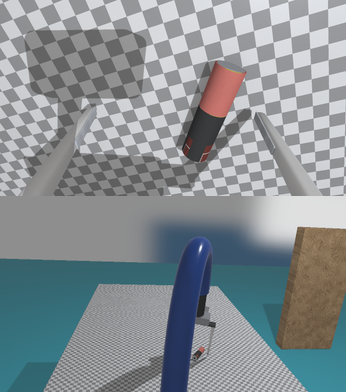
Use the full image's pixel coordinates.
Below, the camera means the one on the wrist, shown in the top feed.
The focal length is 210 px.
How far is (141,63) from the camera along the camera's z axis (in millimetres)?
130

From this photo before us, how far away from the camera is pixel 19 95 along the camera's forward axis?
0.483 ft

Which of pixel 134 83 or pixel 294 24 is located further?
pixel 134 83

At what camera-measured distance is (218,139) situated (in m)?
0.150

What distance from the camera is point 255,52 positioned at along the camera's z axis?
0.122m

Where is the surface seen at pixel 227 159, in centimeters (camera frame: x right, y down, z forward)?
(4.1, 4.6, 15.7)

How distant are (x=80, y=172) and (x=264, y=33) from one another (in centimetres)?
17.1

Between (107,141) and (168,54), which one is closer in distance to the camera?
(168,54)

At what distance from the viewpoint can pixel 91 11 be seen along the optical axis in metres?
0.119

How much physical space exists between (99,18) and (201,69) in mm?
66

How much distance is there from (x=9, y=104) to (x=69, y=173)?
0.232 ft

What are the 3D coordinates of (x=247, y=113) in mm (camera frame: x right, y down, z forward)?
(49, 10, 140)

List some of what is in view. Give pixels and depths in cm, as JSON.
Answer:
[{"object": "battery", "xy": [212, 109], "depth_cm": 12.0}]

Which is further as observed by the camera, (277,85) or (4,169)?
(4,169)

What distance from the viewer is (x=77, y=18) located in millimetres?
121

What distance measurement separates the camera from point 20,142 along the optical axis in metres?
0.166

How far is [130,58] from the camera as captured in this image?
0.129m

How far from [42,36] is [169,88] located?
0.275 feet
